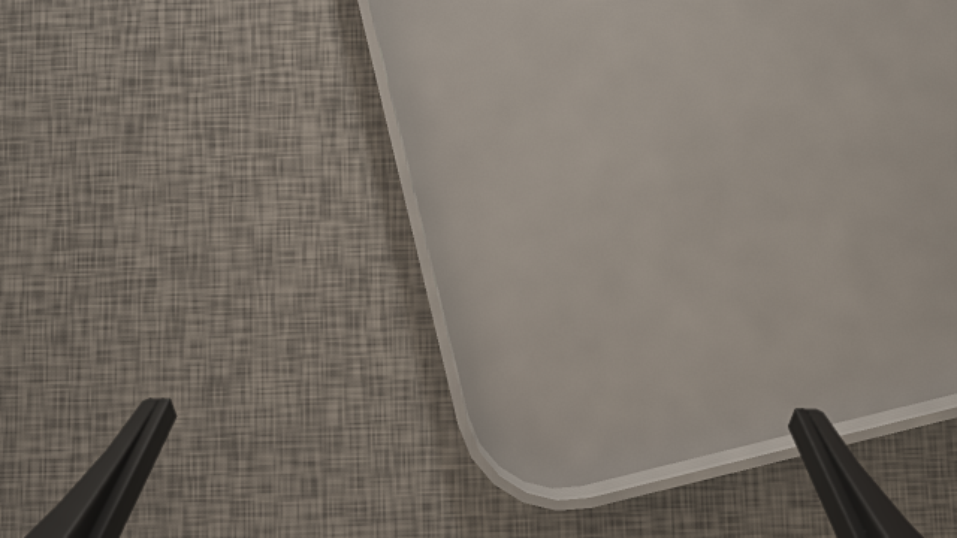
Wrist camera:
quick check: the surface at 618,253 left or right of the tool tip
Tell me briefly.
Right, judging by the image.

If the end effector travels 7 cm straight along where it's pointed, does it stop short of the tray at 676,226? True or false?
True

Tell me the along-axis distance from the gripper's tips to the surface at 757,223. Answer in cm. Tell me briefly.
15.8 cm along the approach axis.

Question for the scene: gripper goes 10 cm ahead in its facing direction — is the surface at 190,97 still beyond it? True or false?
True

Estimate how far the tray at 676,226 sits to the left or right of the gripper tips. Answer in cm. Tell me briefly.
Roughly 7.7 cm right.

With respect to the gripper, is the surface at 757,223 located on the left or on the right? Tell me briefly.
I'm going with right.

Is the surface at 190,97 found on the right side of the jaws from the camera's view? True or false?
False

